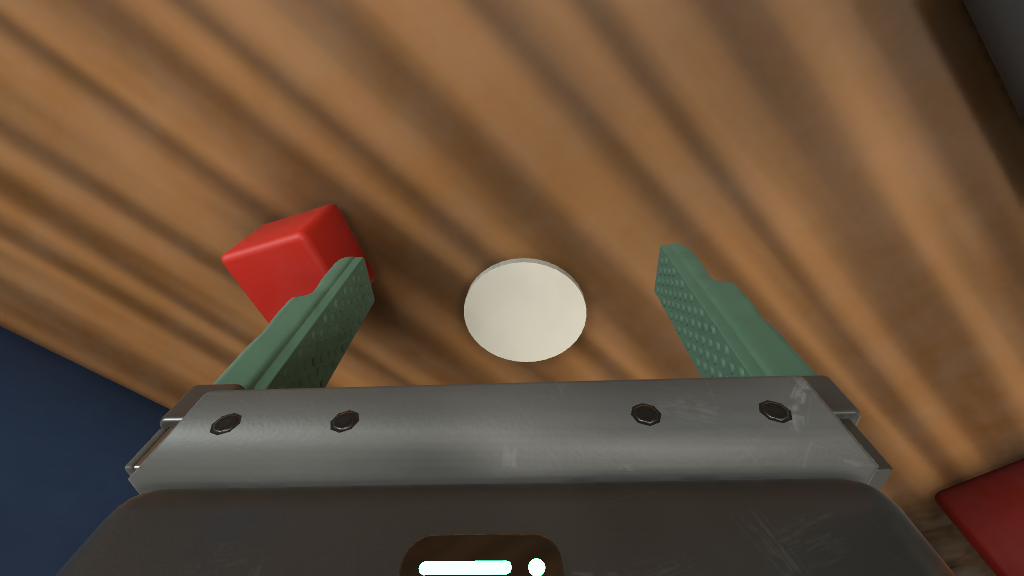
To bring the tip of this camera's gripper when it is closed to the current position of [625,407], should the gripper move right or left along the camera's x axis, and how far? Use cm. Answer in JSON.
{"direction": "right", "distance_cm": 1.9}

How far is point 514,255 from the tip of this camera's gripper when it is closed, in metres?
0.13

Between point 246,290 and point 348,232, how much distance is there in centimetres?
6.9

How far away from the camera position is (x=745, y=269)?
0.943ft

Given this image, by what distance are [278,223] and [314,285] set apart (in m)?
0.06

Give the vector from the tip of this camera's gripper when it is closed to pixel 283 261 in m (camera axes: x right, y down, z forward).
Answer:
(-0.132, -0.010, 0.081)

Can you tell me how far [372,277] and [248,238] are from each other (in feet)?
0.26

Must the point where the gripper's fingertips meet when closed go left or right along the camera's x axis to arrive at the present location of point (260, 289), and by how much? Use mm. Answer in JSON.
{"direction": "left", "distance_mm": 152}

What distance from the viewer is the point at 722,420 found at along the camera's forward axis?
2.66 inches

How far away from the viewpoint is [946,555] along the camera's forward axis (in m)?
0.46

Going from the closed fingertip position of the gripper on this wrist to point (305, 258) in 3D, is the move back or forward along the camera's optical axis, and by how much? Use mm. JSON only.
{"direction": "forward", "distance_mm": 79}

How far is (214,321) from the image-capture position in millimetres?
337

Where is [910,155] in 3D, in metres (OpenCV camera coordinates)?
(0.229, -0.076, 0.243)

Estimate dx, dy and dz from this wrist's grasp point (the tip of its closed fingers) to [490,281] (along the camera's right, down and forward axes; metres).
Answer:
(-0.015, 0.001, 0.132)

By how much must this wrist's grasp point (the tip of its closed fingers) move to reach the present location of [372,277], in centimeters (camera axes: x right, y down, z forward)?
(-9.8, -0.2, 13.2)

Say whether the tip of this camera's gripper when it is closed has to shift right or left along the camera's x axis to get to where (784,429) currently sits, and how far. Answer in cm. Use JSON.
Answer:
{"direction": "right", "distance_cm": 4.2}

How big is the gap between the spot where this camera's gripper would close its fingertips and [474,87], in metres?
0.13

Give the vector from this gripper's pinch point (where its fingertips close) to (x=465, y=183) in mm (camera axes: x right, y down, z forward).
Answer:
(-29, -60, 102)

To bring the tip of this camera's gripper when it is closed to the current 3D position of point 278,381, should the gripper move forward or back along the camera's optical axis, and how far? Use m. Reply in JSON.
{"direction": "back", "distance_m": 0.060}

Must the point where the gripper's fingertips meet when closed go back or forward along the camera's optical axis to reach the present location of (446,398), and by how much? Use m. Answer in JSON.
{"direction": "back", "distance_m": 0.089}
